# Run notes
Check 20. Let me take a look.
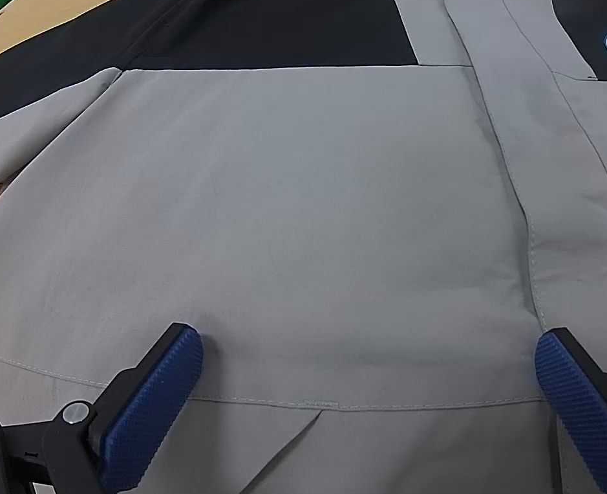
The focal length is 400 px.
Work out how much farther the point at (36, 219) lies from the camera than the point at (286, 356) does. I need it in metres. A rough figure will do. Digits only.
0.04
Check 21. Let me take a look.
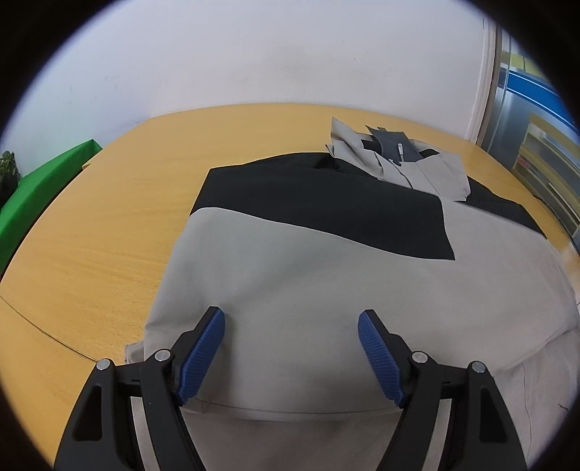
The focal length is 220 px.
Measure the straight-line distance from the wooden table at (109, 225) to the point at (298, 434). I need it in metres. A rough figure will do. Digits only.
0.29
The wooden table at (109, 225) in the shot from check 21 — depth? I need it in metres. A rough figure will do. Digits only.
0.21
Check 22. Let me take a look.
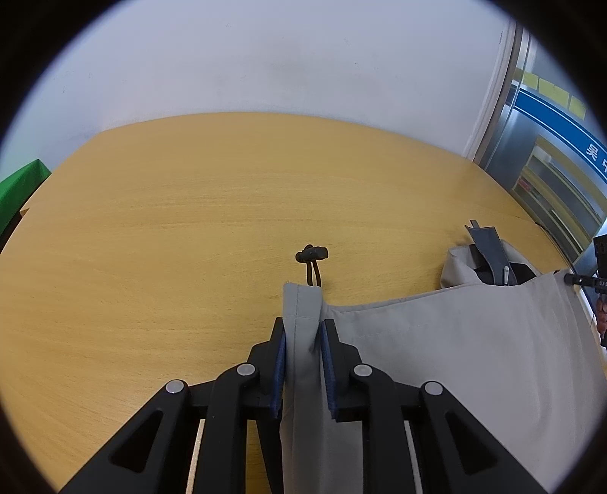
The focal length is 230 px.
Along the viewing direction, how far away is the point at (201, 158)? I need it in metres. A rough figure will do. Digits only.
0.31
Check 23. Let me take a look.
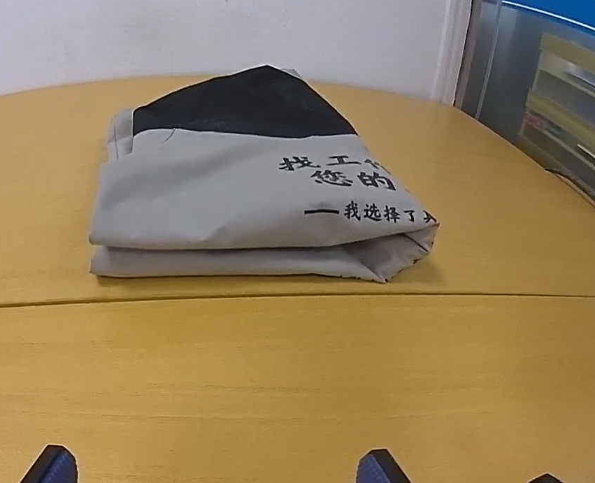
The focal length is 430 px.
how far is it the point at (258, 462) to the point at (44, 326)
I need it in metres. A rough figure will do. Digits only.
0.16
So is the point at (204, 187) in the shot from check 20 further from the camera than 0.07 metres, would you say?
yes
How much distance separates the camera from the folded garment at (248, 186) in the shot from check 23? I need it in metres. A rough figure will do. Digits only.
0.33
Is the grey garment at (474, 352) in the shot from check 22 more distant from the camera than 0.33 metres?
no
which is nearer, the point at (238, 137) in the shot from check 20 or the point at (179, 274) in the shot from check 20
point at (179, 274) in the shot from check 20
